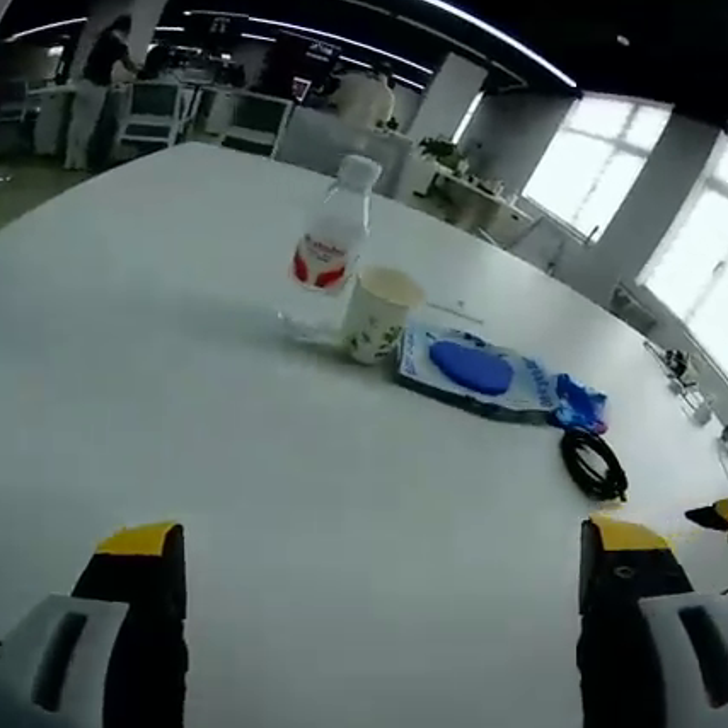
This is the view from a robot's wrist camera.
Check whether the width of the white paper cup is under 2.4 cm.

no

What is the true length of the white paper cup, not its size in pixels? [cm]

Roughly 9.5 cm at its longest.

